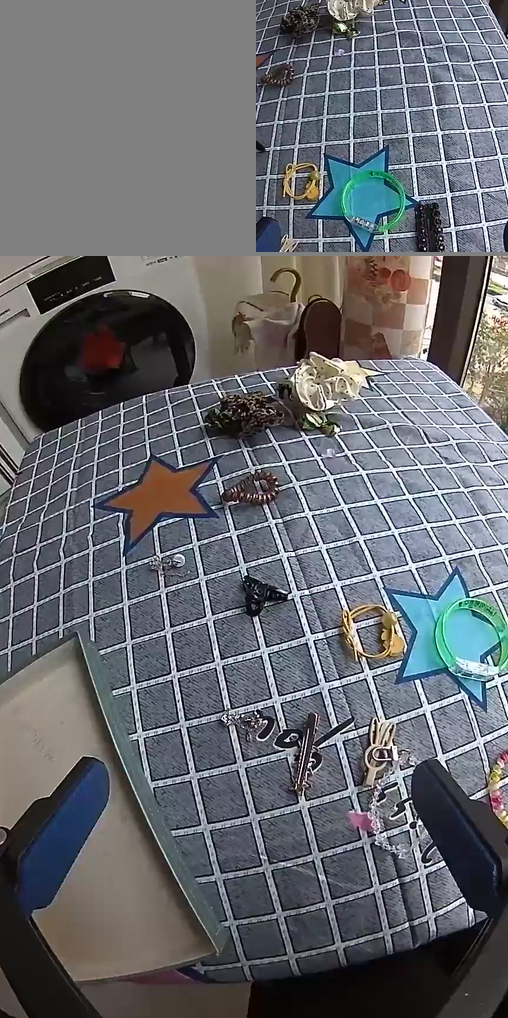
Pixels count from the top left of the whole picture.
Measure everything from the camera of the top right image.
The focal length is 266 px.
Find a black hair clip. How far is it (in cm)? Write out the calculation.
Pixel: (429, 234)
Edge pixels: (416, 238), (443, 235)
Apparent span = sqrt((443 - 416)^2 + (238 - 235)^2) = 27 px
Real span: about 3.2 cm
Depth = focal length * real span / apparent span = 266 * 3.2 / 27 = 31.5 cm
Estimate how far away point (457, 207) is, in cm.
31.6
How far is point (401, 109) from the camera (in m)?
0.38
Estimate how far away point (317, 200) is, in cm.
32.6
